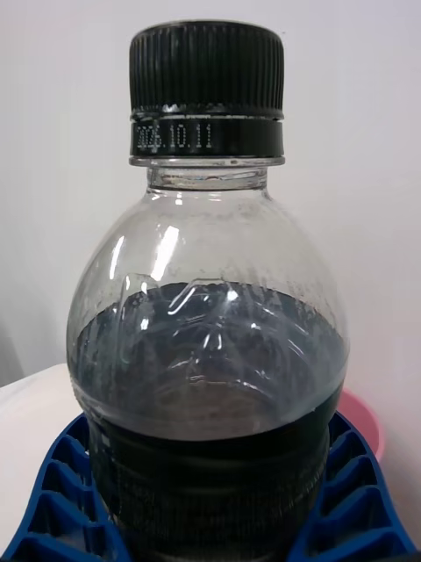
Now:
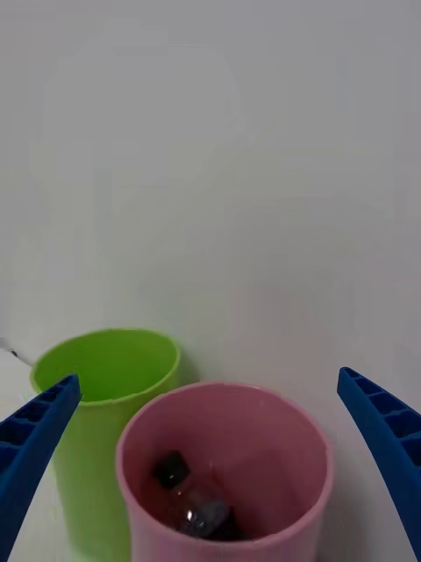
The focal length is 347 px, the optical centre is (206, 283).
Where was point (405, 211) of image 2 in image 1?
out of view
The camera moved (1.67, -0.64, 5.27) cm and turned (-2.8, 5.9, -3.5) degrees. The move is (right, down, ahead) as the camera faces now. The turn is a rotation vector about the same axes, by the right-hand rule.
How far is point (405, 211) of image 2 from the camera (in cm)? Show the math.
Same point in image 1: out of view, so can't triangulate
Estimated depth ≈ 26.1 cm
